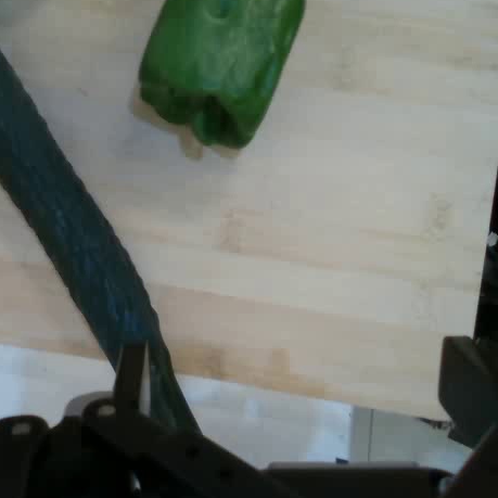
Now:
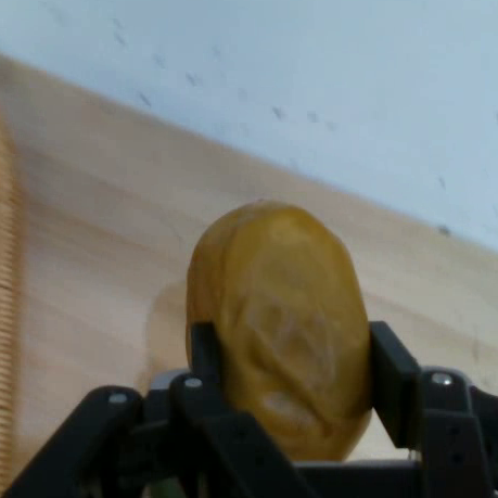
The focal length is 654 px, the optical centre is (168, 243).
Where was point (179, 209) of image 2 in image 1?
out of view
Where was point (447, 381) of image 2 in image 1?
on the gripper
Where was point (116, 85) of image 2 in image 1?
out of view
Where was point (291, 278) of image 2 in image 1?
out of view
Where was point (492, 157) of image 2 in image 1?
out of view
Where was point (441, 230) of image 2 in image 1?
out of view
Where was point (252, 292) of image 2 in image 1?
out of view
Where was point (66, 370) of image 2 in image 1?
out of view
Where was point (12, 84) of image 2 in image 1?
out of view
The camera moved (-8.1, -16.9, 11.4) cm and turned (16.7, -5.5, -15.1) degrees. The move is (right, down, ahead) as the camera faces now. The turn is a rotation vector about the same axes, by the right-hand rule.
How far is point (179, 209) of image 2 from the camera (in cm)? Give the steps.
In image 1: out of view, so can't triangulate
Estimated depth: about 34.9 cm
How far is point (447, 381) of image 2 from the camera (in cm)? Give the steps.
In image 1: it moves with the camera, so can't triangulate
Estimated depth: about 13.7 cm
